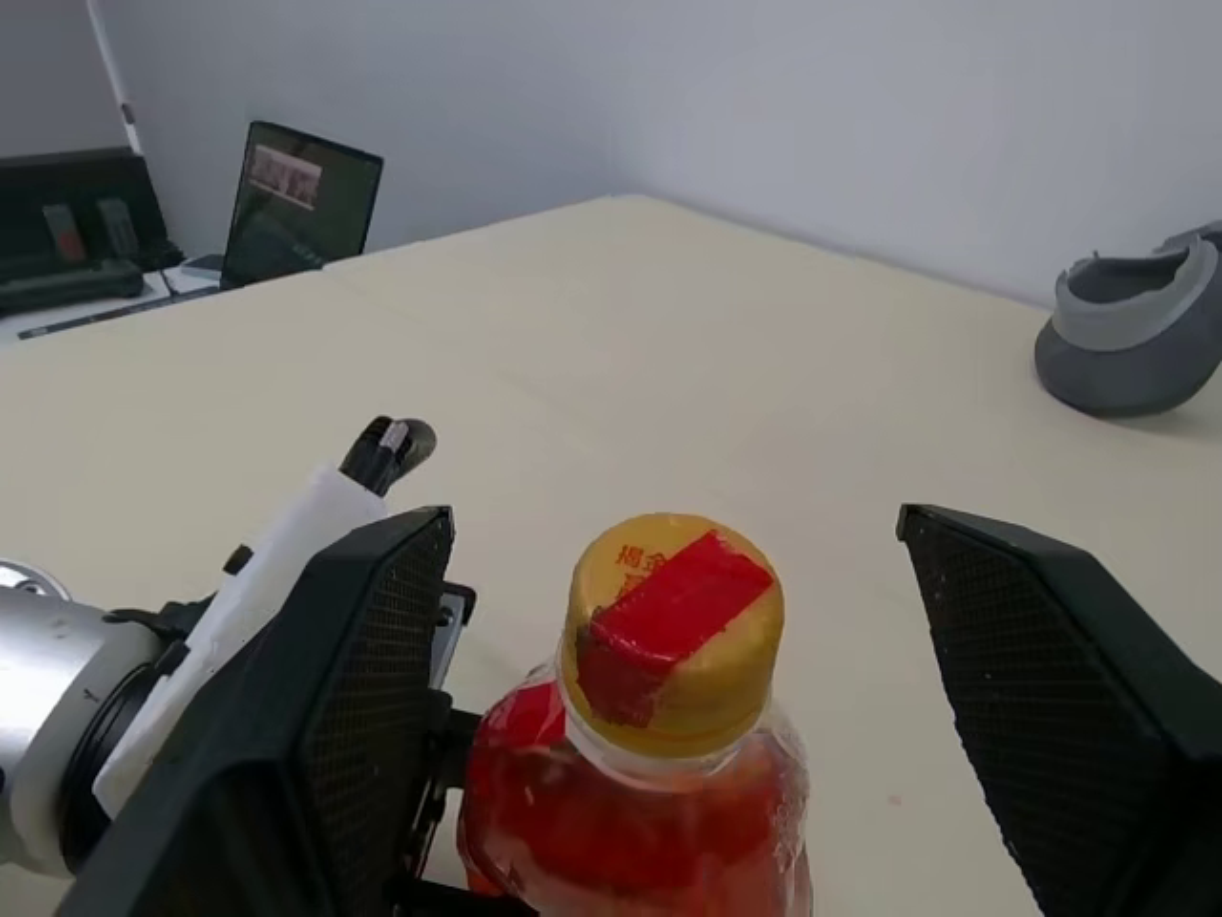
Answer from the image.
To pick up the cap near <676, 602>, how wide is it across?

Approx. 2.6 centimeters

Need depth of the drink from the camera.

Approx. 9.7 centimeters

